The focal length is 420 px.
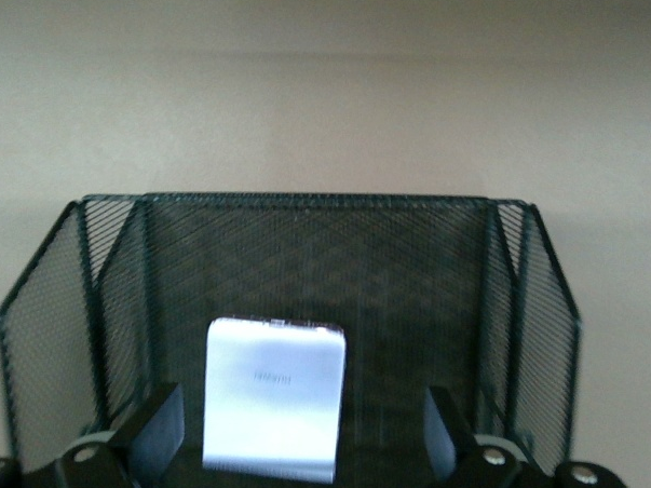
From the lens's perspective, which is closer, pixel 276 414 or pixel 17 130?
pixel 276 414

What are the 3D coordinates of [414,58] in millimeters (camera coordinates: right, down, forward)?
(59, -124, 277)

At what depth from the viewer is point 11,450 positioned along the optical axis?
180mm

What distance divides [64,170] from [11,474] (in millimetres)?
248

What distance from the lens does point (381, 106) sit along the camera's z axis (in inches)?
11.07

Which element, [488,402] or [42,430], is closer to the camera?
[42,430]

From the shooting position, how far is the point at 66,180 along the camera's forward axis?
0.30m

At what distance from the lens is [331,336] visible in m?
0.21

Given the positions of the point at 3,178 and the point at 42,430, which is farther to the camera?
the point at 3,178

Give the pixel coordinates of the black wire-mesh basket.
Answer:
(312,255)

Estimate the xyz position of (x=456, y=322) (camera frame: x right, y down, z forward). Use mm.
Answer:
(94, 56, 298)

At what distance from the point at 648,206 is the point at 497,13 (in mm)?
169

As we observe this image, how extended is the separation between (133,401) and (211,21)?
26.3 cm

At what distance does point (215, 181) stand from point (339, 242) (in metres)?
0.10

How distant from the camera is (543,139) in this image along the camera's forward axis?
280mm

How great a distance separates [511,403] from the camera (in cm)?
23.7

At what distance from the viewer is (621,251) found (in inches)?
11.32

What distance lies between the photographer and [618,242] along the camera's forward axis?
28.7cm
